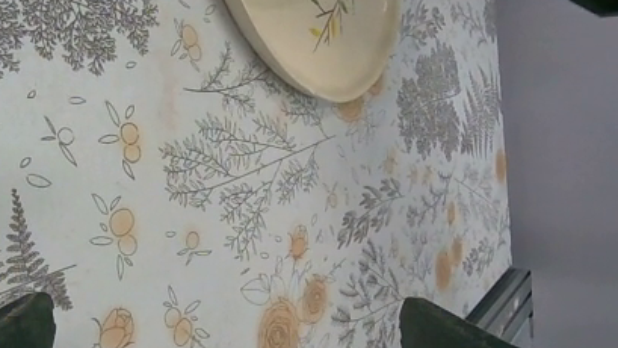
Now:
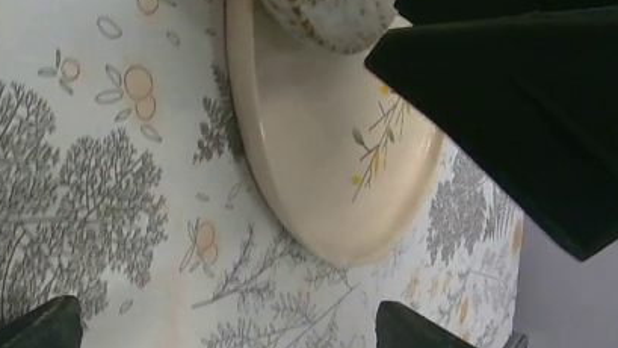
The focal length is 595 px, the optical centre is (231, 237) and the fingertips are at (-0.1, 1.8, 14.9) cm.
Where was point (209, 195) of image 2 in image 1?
[189, 4]
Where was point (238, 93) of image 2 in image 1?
out of view
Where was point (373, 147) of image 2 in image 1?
[328, 11]
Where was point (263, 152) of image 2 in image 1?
out of view
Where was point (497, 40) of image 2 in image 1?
out of view
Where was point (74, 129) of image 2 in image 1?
out of view
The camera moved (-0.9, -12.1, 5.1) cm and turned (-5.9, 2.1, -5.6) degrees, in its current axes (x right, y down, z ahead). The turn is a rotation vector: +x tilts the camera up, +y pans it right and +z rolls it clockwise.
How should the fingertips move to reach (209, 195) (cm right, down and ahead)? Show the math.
Match in image 1: (189, 4)
Lens distortion: small
With the camera's turn undone = (189, 4) rotated by (5.9, -2.1, 5.6) degrees = (192, -75)
Disparity in y = -75 - 195 = -270 px
Pixels from centre = -75 - 237 = -312 px
Depth = (focal length · move down - pixels from centre · move ahead) / disparity = (595 · (-12.1) - (-312) · 5.1) / (-270) = (-7199.5 - (-1591.2)) / (-270) = -5608.3 / (-270) = 20.8 cm
Right of the camera = (x - centre x) · depth / focal length = (209 - 231) · 20.8 / 595 = -0.8 cm
Down from the camera = (y - centre y) · depth / focal length = (195 - 237) · 20.8 / 595 = -1.5 cm
From the fingertips = (right, down, depth) - fingertips = (-0.8, -1.5, 20.8) - (-0.1, 1.8, 14.9) = (-0.7, -3.3, 5.9) cm
Is that point where the fingertips would close? no
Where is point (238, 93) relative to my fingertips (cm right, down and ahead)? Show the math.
Match in image 1: out of view, so can't triangulate
Depth ≈ 20.0 cm
Right of the camera = (x - centre x) · depth / focal length = (238 - 231) · 20.0 / 595 = 0.2 cm
Down from the camera = (y - centre y) · depth / focal length = (93 - 237) · 20.0 / 595 = -4.8 cm
From the fingertips = (right, down, depth) - fingertips = (0.2, -4.8, 20.0) - (-0.1, 1.8, 14.9) = (0.3, -6.6, 5.1) cm
Is that point where the fingertips would close? no
